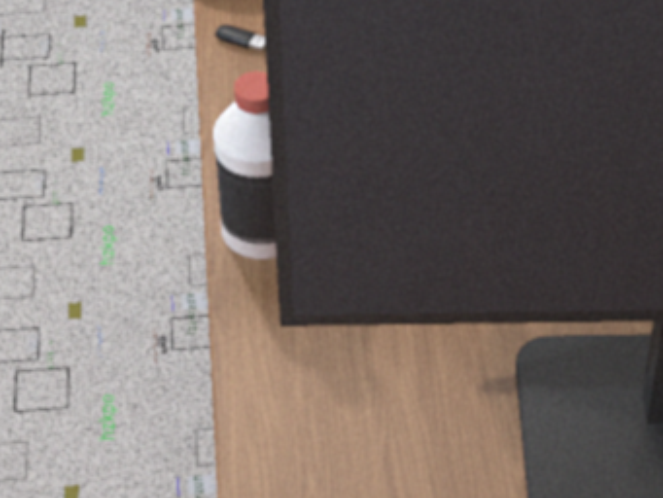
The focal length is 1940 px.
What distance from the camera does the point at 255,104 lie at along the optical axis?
4.353ft

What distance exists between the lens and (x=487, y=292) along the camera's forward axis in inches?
46.64

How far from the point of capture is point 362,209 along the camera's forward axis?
113.2 centimetres

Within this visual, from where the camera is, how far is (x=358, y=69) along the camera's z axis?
1053mm

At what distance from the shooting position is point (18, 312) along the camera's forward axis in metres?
2.615

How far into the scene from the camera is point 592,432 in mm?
1289

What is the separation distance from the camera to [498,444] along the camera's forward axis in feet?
4.253

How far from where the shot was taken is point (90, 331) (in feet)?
8.493

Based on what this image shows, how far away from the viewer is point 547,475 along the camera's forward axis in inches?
49.84
